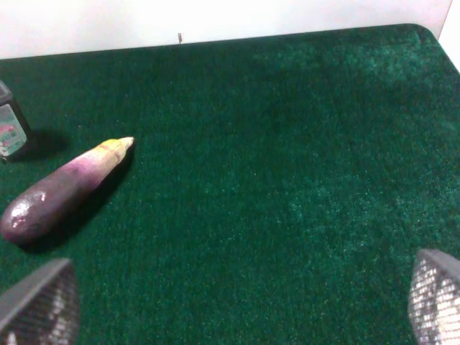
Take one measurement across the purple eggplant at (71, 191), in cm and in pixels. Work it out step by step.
Actual size ≈ 4.4 cm
Edges: (56, 170), (81, 204)
Apparent size = √((81 − 56)² + (204 − 170)²) = 42 px
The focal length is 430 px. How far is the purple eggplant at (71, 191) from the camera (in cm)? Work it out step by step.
Depth = focal length × actual size / apparent size = 430 × 4.4 / 42 = 45.0 cm
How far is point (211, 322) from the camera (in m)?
0.383
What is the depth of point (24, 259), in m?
0.432
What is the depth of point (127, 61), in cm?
65.0
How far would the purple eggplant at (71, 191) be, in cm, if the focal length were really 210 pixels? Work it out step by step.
Depth = focal length × actual size / apparent size = 210 × 4.4 / 42 = 22.0 cm
